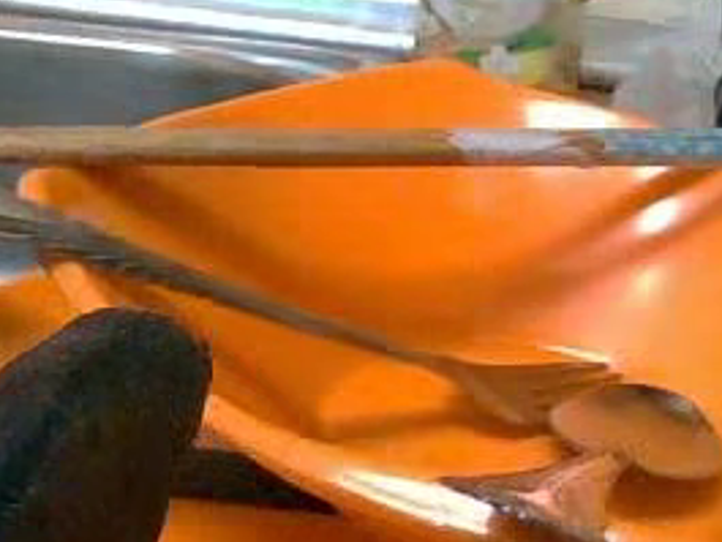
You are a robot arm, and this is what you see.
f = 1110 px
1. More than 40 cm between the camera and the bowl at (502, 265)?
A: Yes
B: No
B
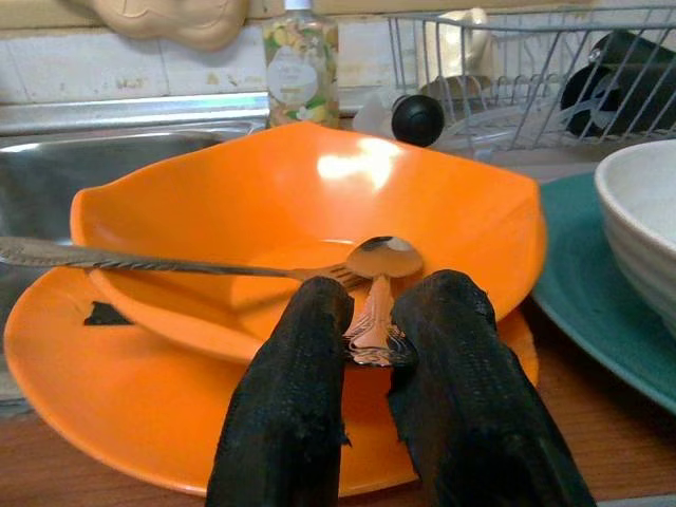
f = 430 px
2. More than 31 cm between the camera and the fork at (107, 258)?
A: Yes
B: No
B
